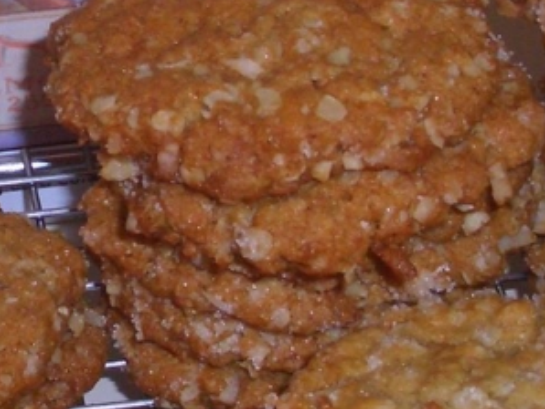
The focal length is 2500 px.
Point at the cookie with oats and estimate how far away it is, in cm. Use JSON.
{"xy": [271, 61], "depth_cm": 40.3}
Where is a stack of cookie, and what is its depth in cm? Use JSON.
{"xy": [284, 152], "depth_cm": 38.7}
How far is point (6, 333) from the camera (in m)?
0.399
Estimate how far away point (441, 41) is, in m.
0.410
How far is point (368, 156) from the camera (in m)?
0.390
